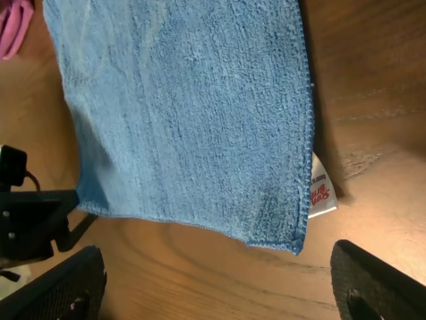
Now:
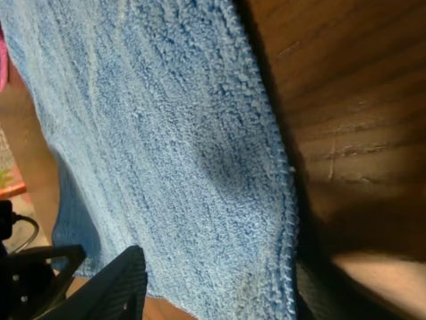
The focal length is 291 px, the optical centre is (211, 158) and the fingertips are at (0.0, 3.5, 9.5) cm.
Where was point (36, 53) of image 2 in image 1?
[78, 12]
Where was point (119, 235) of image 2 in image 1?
[136, 173]
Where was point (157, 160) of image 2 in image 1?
[204, 93]
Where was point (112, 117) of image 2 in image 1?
[164, 63]
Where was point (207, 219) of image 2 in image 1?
[240, 132]
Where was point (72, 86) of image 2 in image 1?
[118, 40]
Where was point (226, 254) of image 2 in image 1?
[251, 157]
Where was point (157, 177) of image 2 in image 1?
[200, 106]
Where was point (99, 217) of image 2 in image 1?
[114, 162]
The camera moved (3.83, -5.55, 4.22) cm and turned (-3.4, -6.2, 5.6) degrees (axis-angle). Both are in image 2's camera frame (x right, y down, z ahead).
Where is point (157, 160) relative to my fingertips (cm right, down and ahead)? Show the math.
Same point in image 1: (204, 93)
Lens distortion: small
Corrected for the turn = (204, 93) rotated by (3.4, 6.2, -5.6) degrees = (228, 74)
Disparity in y = 74 - 160 = -86 px
Pixels from centre = 74 - 158 = -84 px
Depth = (focal length * move down - pixels from centre * move ahead) / disparity = (291 * (-5.55) - (-84) * 4.22) / (-86) = (-1615.05 - (-354.48)) / (-86) = -1260.57 / (-86) = 14.7 cm
Right of the camera = (x - centre x) * depth / focal length = (157 - 211) * 14.7 / 291 = -2.7 cm
Down from the camera = (y - centre y) * depth / focal length = (160 - 158) * 14.7 / 291 = 0.1 cm
From the fingertips = (right, down, depth) - fingertips = (-2.7, 0.1, 14.7) - (0.0, 3.5, 9.5) = (-2.7, -3.4, 5.2) cm
Between the fingers? no
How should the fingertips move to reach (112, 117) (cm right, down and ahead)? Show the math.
Same point in image 1: (164, 63)
Lens distortion: small
Corrected for the turn = (164, 63) rotated by (3.4, 6.2, -5.6) degrees = (185, 49)
Disparity in x = 185 - 112 = 73 px
Pixels from centre = 185 - 211 = -26 px
Depth = (focal length * move right - pixels from centre * move ahead) / disparity = (291 * 3.83 - (-26) * 4.22) / 73 = (1114.53 - (-109.72)) / 73 = 1224.25 / 73 = 16.8 cm
Right of the camera = (x - centre x) * depth / focal length = (112 - 211) * 16.8 / 291 = -5.7 cm
Down from the camera = (y - centre y) * depth / focal length = (117 - 158) * 16.8 / 291 = -2.4 cm
From the fingertips = (right, down, depth) - fingertips = (-5.7, -2.4, 16.8) - (0.0, 3.5, 9.5) = (-5.7, -5.9, 7.3) cm
Between the fingers? no
